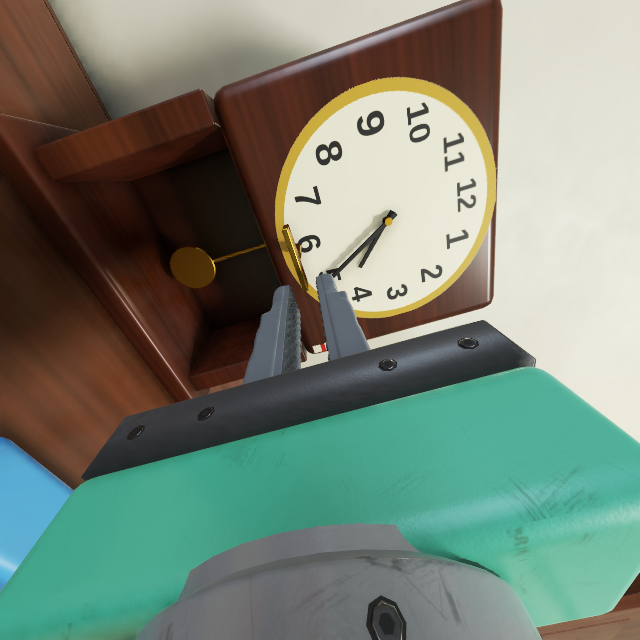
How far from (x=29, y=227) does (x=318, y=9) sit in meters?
0.339

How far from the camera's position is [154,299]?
0.251m

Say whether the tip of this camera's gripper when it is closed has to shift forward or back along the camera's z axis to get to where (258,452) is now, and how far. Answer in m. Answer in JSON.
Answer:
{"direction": "back", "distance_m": 0.129}

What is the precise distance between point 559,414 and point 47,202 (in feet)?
0.907

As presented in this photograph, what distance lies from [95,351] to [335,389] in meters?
0.218

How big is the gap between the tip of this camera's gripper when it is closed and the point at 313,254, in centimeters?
4.8

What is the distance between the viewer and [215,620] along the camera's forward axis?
0.029 m

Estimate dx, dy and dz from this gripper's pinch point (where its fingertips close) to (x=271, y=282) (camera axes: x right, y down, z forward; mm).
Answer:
(-50, -29, 139)

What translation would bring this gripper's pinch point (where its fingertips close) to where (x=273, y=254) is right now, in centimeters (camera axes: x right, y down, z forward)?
(-2.9, -3.7, 3.1)

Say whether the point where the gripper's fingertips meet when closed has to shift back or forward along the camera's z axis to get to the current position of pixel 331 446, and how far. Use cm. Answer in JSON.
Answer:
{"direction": "back", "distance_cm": 13.3}

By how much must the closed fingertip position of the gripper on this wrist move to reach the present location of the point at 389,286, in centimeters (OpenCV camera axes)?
(7.0, -1.3, 4.8)

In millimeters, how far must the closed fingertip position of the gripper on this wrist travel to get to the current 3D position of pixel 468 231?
143

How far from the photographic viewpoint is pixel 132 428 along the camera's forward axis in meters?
0.075

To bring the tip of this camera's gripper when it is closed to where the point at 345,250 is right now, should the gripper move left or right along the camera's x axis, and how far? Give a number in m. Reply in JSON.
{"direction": "right", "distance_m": 0.029}

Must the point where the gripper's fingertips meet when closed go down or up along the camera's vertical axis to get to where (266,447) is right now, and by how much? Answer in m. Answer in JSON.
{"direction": "down", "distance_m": 0.044}

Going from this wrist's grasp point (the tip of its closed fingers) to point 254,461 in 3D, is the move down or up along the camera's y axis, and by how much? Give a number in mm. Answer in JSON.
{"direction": "down", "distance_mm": 45}

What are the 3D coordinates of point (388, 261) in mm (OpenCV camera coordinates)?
(57, -49, 222)

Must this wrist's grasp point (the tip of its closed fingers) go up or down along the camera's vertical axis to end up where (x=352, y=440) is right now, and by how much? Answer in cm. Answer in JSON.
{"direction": "down", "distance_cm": 4.0}

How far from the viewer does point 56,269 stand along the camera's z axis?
188mm

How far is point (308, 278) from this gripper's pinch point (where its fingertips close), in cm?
4.4
